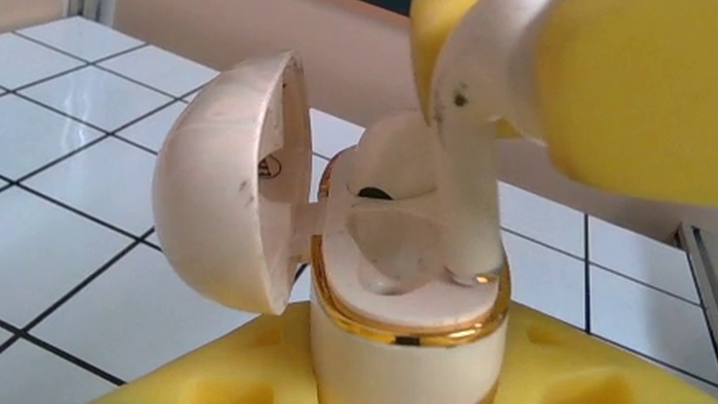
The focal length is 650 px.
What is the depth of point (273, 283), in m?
0.08
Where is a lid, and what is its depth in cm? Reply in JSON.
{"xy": [232, 171], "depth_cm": 7.5}
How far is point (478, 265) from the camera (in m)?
0.07
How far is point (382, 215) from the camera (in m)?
0.08
